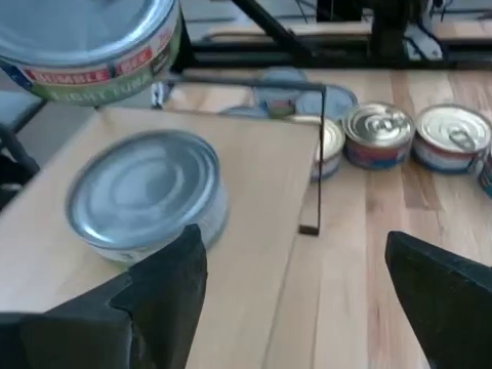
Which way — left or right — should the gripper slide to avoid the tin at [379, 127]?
left

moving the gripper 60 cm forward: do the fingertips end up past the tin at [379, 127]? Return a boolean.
True

